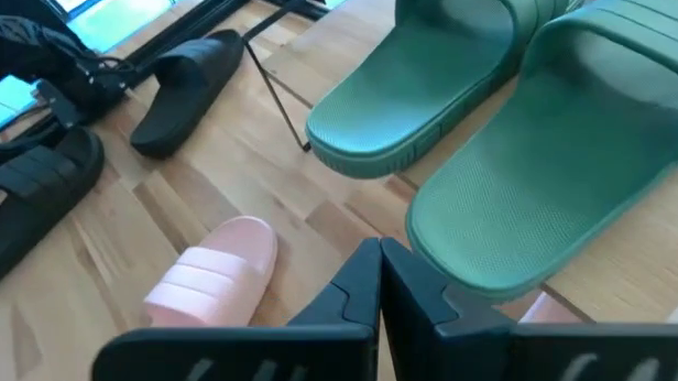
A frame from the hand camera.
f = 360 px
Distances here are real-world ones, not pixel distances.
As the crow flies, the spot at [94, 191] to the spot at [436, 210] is 0.53m.
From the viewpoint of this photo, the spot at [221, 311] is 0.33m away.
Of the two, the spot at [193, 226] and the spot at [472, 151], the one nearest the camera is the spot at [472, 151].
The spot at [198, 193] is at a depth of 0.48m.
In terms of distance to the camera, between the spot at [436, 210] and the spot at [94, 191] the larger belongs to the spot at [94, 191].
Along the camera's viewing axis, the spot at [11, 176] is 0.49m out.
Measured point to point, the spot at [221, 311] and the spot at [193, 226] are 0.16m apart.
